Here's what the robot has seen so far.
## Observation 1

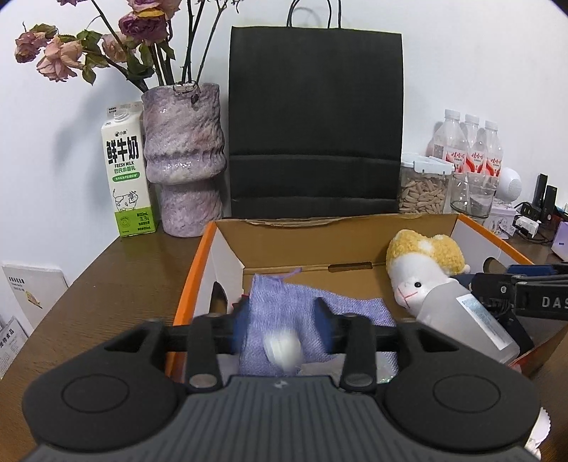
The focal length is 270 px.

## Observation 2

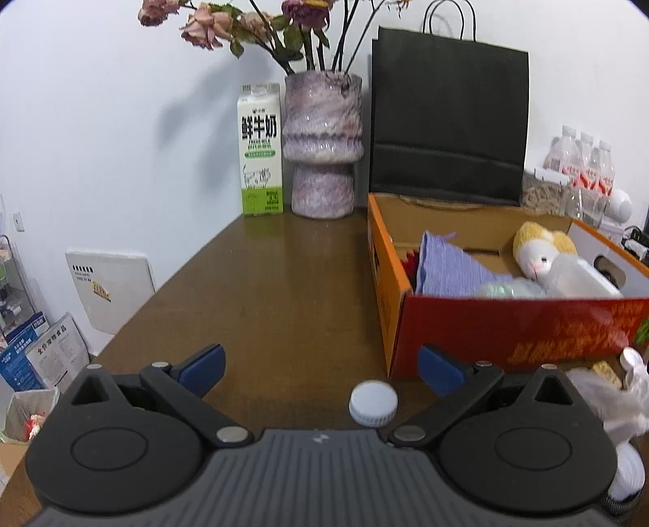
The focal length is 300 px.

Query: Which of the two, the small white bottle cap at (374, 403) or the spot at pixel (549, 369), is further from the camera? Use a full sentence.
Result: Looking at the small white bottle cap at (374, 403) and the spot at pixel (549, 369), the one further back is the small white bottle cap at (374, 403).
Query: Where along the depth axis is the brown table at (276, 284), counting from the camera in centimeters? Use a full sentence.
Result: Seen from the camera, the brown table at (276, 284) lies at a depth of 31.6 centimetres.
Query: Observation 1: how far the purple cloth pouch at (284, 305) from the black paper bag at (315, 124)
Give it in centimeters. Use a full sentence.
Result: The direct distance between the purple cloth pouch at (284, 305) and the black paper bag at (315, 124) works out to 26.2 centimetres.
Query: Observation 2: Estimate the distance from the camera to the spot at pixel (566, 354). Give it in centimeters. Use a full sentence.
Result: The spot at pixel (566, 354) is at a depth of 17.7 centimetres.
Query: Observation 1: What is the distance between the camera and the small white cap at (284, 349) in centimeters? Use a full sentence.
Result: Seen from the camera, the small white cap at (284, 349) lies at a depth of 17.2 centimetres.
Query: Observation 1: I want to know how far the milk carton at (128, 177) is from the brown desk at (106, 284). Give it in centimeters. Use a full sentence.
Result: The milk carton at (128, 177) and the brown desk at (106, 284) sit about 18.9 centimetres from each other.
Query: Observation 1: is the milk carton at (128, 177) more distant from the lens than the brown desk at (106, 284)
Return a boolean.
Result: True
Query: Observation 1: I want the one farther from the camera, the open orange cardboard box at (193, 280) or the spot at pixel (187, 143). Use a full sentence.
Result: Comparing the spot at pixel (187, 143) and the open orange cardboard box at (193, 280), the more distant object is the spot at pixel (187, 143).
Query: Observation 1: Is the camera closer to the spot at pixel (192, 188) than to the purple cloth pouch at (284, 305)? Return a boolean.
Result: False
